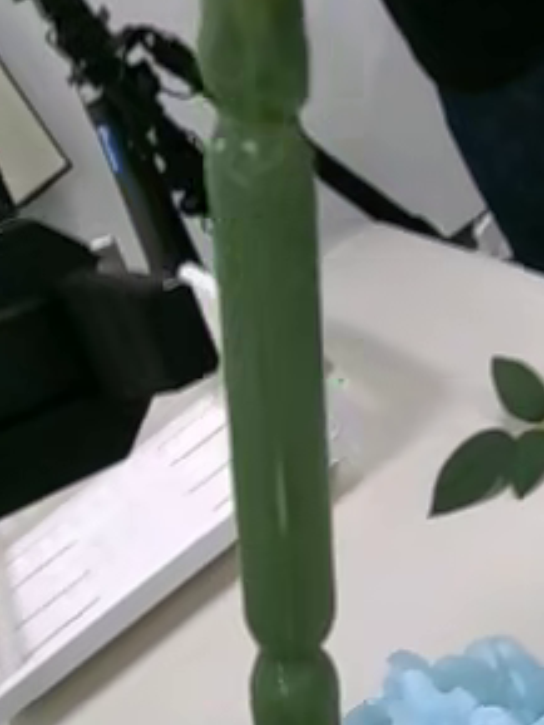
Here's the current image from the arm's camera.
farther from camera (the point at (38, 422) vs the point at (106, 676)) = the point at (106, 676)
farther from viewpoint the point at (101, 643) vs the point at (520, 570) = the point at (101, 643)
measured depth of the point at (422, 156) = 96.9 inches
